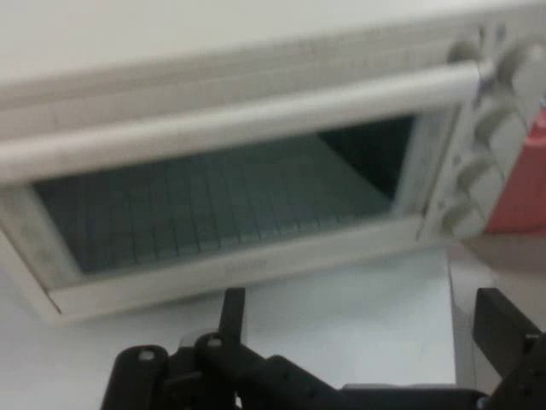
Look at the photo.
I need to know which is nearer the camera, the spot at (37, 205) or the long handle at (239, 120). It may not be in the frame, in which case answer None. Answer: long handle at (239, 120)
Depth reading at the spot at (295, 32) in centimeters? Number only. Answer: 35.4
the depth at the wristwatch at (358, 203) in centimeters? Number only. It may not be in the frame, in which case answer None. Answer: None
